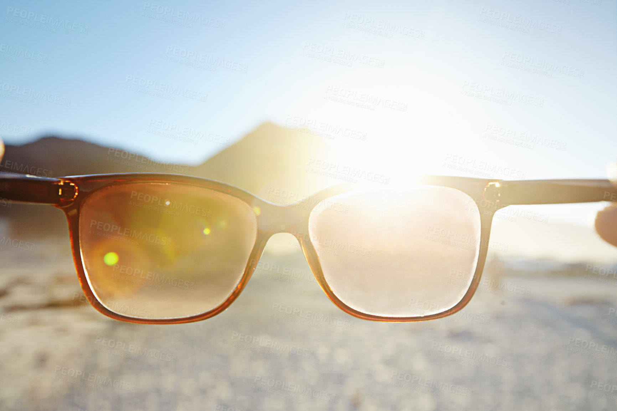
Operator: depth of the eyeglass nose bridge
(in inches) No need to be exact.
Robot: About 4 inches.
